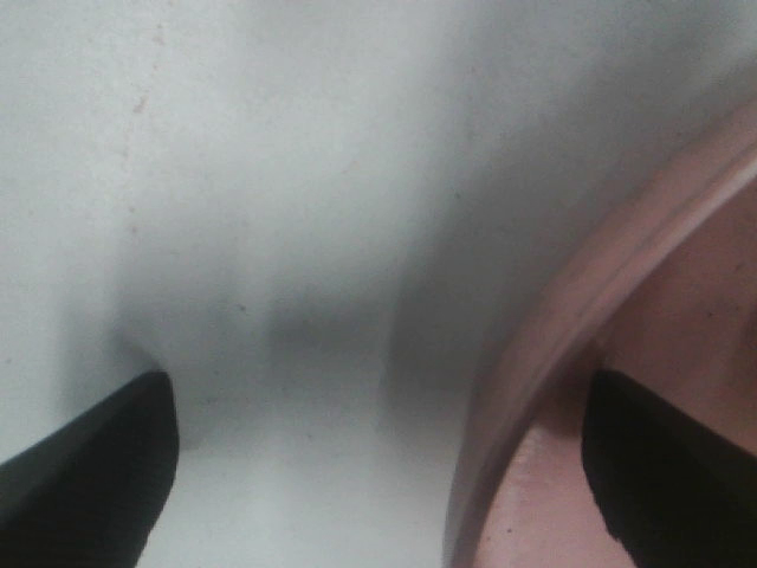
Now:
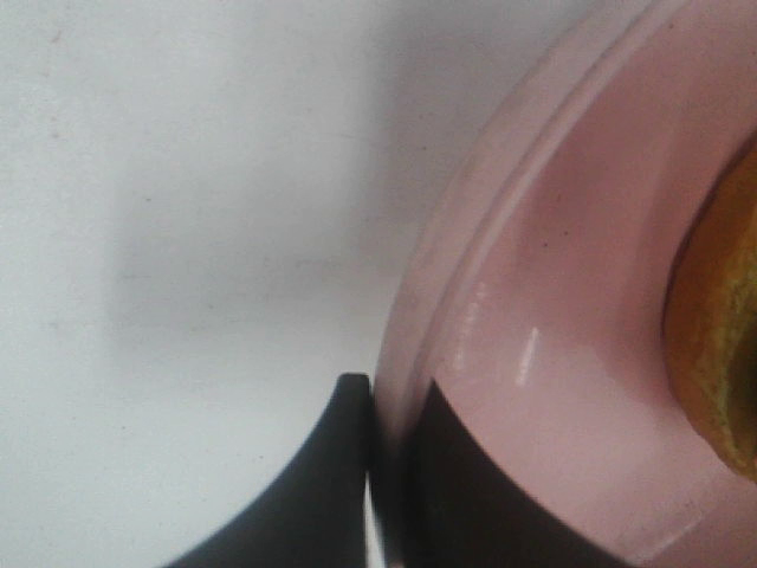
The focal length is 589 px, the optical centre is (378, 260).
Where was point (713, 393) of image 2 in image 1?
out of view
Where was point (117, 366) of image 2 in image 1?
[200, 495]
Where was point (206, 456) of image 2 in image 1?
out of view
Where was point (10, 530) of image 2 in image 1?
out of view
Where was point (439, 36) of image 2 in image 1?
[651, 88]
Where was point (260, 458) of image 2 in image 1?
out of view
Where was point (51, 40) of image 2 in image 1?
[132, 106]
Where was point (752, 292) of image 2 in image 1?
out of view
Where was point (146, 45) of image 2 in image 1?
[252, 110]
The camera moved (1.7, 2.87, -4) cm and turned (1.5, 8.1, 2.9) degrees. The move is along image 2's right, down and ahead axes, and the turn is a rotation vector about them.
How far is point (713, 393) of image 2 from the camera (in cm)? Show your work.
Match in image 1: out of view, so can't triangulate
Depth ≈ 14.1 cm
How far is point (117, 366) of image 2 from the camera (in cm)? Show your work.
Match in image 1: (200, 495)
Lens distortion: small
With the camera's turn undone = (200, 495) rotated by (-1.5, -8.1, -2.9) degrees = (115, 538)
Disparity in y = 538 − 366 = 172 px
Pixels from centre = 538 − 260 = 278 px
Depth = (focal length × move down − pixels from centre × move ahead) / disparity = (589 × 2.87 − 278 × (-4)) / 172 = (1690.43 − (-1112)) / 172 = 2802.43 / 172 = 16.3 cm
